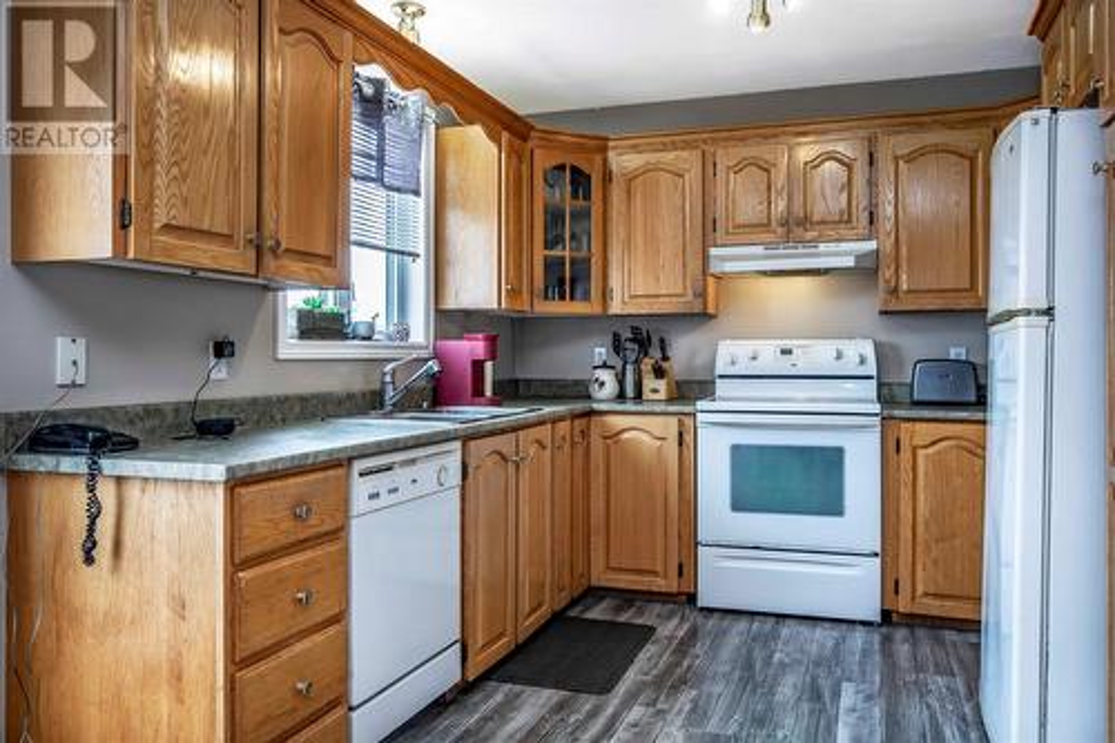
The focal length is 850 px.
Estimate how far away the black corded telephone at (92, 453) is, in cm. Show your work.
Opposite edges: (133, 435), (83, 563)
Actual size across the view ≈ 29.5 cm
Size in pixels = √((133 - 83)² + (563 - 435)²) = 137 px
Distance = focal length × actual size / size in pixels = 850 × 29.5 / 137 = 183.0 cm
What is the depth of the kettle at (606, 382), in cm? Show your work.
Opposite edges: (604, 363), (604, 401)
Actual size across the view ≈ 18.9 cm
Size in pixels = 401 - 363 = 38 px
Distance = focal length × actual size / size in pixels = 850 × 18.9 / 38 = 422.8 cm
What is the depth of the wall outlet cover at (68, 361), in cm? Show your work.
Opposite edges: (70, 336), (70, 387)
Actual size across the view ≈ 12.1 cm
Size in pixels = 387 - 336 = 51 px
Distance = focal length × actual size / size in pixels = 850 × 12.1 / 51 = 201.7 cm
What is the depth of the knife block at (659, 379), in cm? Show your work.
Opposite edges: (659, 359), (659, 401)
Actual size across the view ≈ 21.0 cm
Size in pixels = 401 - 359 = 42 px
Distance = focal length × actual size / size in pixels = 850 × 21.0 / 42 = 425.0 cm
